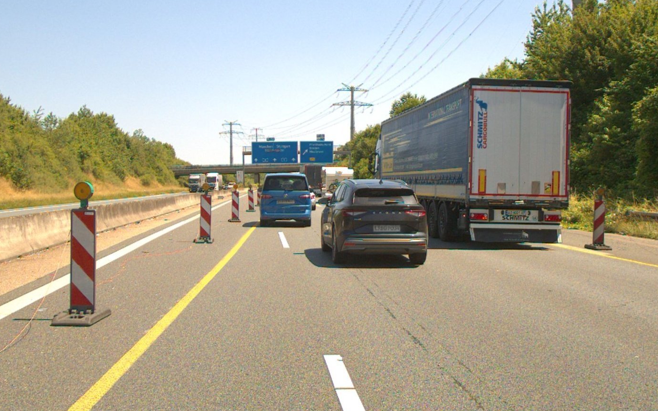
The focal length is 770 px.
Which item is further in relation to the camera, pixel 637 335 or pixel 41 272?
pixel 41 272

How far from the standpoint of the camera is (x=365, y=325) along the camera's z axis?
27.5 feet

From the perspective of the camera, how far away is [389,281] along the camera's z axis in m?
12.0

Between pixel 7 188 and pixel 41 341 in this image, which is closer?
pixel 41 341

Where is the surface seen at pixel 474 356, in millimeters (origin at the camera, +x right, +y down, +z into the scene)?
(1306, 1292, 6953)

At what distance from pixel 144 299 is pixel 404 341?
4.00 m

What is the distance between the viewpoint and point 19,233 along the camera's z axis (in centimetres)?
1623

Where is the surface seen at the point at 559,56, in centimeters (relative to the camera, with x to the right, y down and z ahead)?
(1429, -880, 4718)

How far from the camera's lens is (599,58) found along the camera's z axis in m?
43.3

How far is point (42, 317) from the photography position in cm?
838

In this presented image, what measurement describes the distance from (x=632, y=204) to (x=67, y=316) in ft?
75.5

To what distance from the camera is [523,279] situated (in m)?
12.6

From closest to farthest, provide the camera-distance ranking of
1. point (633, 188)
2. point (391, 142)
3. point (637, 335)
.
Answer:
1. point (637, 335)
2. point (391, 142)
3. point (633, 188)

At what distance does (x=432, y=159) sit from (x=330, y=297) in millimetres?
13121

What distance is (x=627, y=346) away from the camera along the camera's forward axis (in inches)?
291

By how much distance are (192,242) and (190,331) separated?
1193cm

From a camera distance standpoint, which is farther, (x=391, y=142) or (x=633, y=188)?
(x=633, y=188)

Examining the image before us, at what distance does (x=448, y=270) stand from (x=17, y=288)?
23.6ft

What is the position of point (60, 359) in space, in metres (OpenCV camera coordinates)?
(-2.32, 1.26, 6.65)

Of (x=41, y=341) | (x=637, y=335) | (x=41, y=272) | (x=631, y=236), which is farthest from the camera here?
(x=631, y=236)

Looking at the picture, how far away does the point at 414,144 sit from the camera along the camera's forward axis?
25.5 meters

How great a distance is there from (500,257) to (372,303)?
7.06m

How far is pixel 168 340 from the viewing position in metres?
7.44
